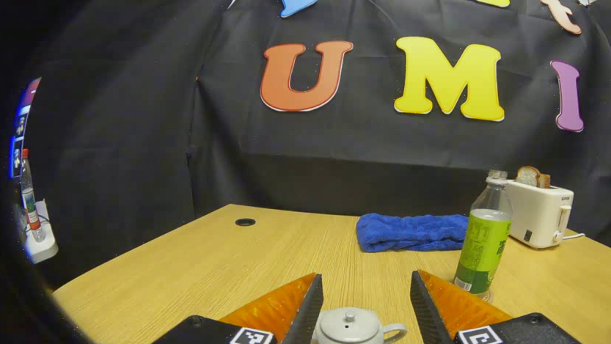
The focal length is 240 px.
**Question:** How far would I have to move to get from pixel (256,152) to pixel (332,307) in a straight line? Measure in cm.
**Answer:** 55 cm

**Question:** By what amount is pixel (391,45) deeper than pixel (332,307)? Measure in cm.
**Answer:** 32 cm

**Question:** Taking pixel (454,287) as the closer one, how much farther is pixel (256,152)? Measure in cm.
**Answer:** 61 cm

